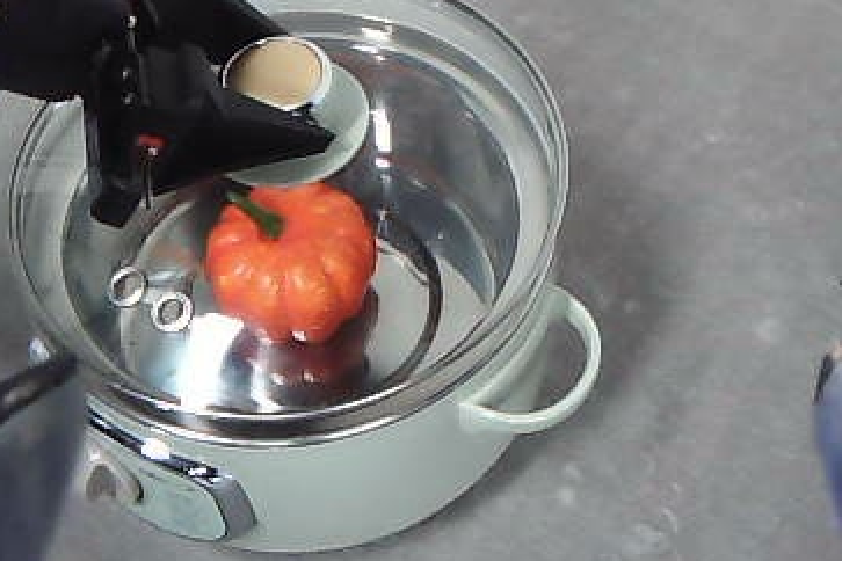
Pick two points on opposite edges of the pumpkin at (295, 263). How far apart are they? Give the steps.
Real size ~ 8.0 cm
Edge pixels: (205, 263), (374, 263)
Size in pixels = 374 - 205 = 169 px
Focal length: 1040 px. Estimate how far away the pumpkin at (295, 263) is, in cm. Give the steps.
Distance from the camera = focal length * real size / size in pixels = 1040 * 8.0 / 169 = 49.2 cm
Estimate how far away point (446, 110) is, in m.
0.526
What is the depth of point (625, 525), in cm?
51.5
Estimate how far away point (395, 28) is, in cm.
51.9
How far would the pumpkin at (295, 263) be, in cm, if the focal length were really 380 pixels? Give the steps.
Distance from the camera = focal length * real size / size in pixels = 380 * 8.0 / 169 = 18.0 cm
